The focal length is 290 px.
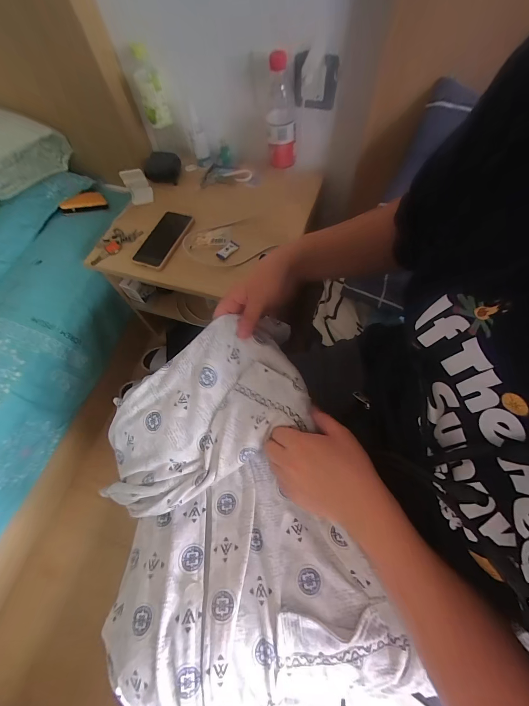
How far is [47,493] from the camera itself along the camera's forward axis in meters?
0.84

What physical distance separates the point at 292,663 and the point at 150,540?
0.639 ft

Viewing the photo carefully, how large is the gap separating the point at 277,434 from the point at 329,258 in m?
0.23

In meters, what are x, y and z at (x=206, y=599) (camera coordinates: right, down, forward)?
(-0.061, 0.255, 0.297)

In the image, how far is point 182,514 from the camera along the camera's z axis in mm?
346

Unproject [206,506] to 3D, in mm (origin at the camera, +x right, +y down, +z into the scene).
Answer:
(-72, 189, 352)

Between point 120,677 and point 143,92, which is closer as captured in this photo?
point 120,677

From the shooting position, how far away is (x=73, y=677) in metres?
0.68

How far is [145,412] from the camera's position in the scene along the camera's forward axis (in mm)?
371

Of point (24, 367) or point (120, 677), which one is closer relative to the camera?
point (120, 677)

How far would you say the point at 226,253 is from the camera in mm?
627

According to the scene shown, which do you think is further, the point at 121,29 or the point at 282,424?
the point at 121,29

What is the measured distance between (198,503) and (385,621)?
0.23m

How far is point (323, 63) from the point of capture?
528 millimetres

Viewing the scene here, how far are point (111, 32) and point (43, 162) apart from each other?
1.405 feet

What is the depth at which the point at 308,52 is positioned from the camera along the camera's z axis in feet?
1.74

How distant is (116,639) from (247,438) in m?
0.26

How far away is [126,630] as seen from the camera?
30.5cm

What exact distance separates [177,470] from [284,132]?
0.69 meters

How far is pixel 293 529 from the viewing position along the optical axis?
0.34 meters

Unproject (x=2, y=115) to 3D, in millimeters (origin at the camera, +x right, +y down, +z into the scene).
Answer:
(-699, -634, 764)

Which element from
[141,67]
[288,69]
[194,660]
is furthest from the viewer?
[141,67]

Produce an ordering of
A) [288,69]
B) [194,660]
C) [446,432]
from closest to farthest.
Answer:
[446,432] < [194,660] < [288,69]
